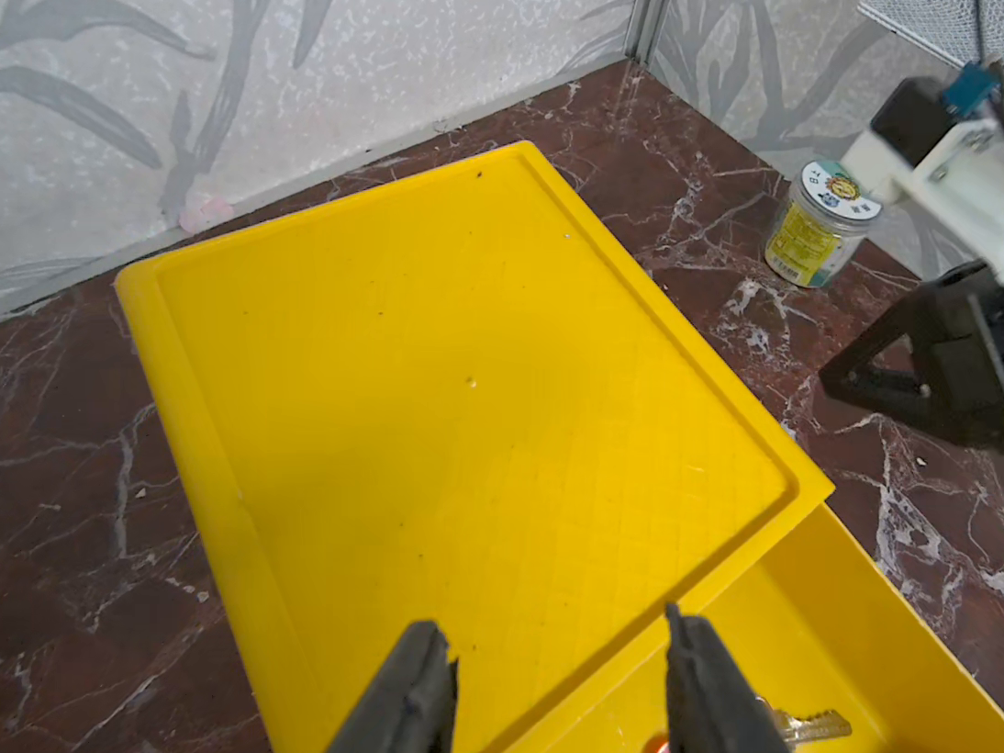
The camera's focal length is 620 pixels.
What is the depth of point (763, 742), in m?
0.068
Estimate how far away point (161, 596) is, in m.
0.362
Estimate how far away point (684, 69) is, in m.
0.843
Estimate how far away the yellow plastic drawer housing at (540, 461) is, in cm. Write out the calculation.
Physical span ≈ 18.7 cm
Endpoints: (213, 572), (748, 391)
Span in pixels = √((748 − 213)² + (572 − 391)²) = 565 px
Distance from the camera = focal length × physical span / span in pixels = 620 × 18.7 / 565 = 20.5 cm
